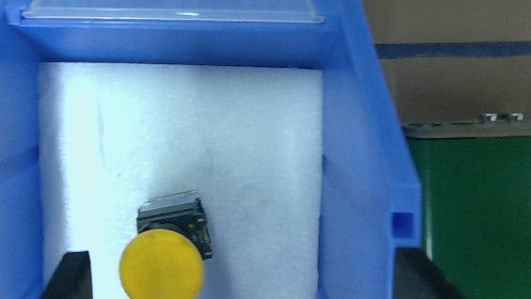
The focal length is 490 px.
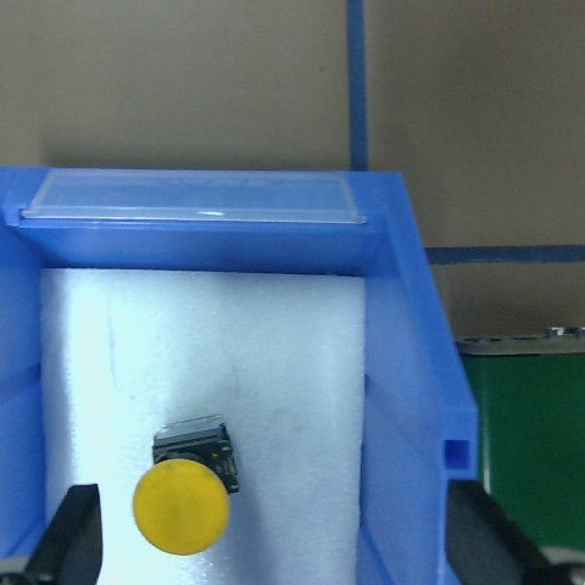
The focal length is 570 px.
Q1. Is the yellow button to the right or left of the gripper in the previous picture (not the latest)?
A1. left

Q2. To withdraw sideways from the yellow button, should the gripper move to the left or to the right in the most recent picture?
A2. right

